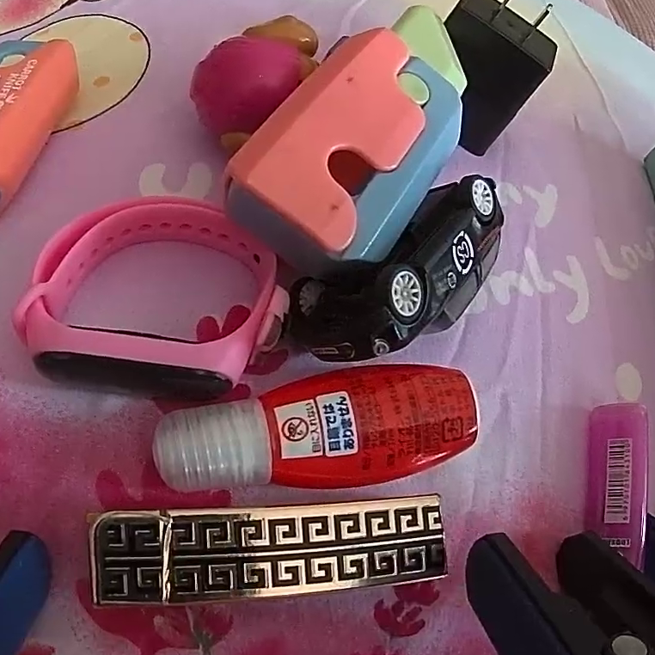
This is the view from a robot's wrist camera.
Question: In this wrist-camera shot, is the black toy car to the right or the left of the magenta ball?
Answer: right

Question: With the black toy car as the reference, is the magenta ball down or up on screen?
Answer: up

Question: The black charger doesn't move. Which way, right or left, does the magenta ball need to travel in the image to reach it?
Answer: right

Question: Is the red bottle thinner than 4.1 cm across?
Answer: yes

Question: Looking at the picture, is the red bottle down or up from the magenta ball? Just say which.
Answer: down

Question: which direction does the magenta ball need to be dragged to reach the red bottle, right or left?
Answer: right

